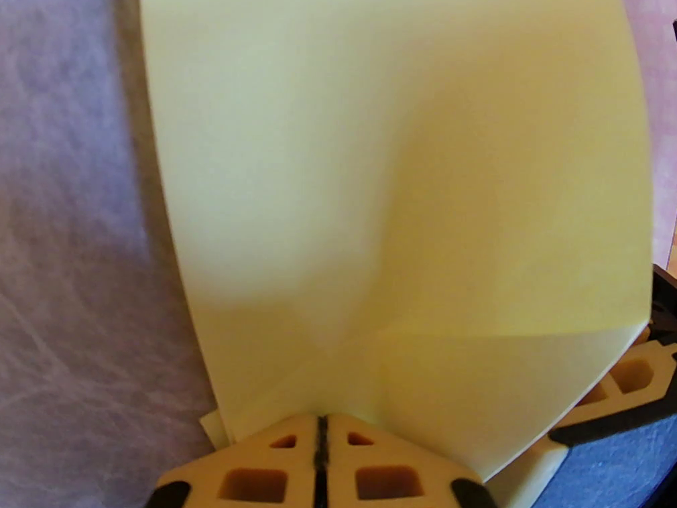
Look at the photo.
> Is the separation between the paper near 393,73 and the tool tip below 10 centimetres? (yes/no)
yes
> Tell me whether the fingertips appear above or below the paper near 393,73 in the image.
below
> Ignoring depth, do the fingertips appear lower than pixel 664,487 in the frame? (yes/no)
no
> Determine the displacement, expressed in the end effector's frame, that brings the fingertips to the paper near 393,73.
right: 2.0 centimetres; up: 6.8 centimetres; forward: 1.3 centimetres
